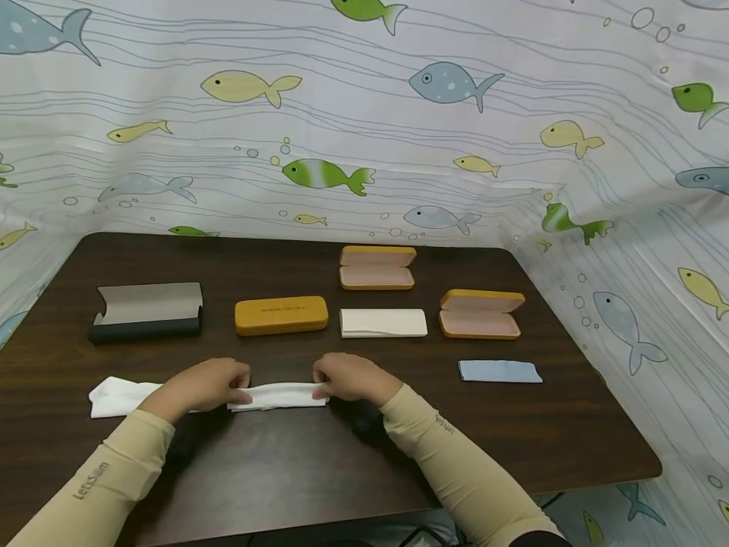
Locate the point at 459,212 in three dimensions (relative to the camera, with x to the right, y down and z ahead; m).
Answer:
(0.205, -0.147, 0.761)

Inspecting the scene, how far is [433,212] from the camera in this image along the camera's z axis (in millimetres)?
764

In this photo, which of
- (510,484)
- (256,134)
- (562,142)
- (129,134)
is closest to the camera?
(510,484)

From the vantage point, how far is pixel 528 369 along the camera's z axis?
64.4cm

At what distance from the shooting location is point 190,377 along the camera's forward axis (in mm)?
439

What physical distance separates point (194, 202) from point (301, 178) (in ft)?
0.755

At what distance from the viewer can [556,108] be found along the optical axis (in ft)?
2.027

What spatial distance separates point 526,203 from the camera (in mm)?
783

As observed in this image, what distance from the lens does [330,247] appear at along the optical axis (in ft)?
2.722

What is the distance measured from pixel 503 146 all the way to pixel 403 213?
0.237m

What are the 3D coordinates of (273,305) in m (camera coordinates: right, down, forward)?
(-0.163, 0.065, 0.634)

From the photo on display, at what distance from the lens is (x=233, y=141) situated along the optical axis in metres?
0.614

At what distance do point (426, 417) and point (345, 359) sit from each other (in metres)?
0.142

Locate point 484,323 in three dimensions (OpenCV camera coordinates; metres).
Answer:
(0.238, 0.110, 0.696)

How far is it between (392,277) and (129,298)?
1.643 ft

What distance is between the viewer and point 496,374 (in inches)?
24.58

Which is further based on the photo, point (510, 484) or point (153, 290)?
point (153, 290)

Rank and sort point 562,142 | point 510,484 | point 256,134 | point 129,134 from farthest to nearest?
point 562,142
point 256,134
point 129,134
point 510,484

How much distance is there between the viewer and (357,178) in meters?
0.678

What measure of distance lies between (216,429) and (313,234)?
46.2 centimetres

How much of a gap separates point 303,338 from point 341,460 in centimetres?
22.7

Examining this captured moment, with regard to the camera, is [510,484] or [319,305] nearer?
[510,484]

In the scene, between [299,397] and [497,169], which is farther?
[497,169]
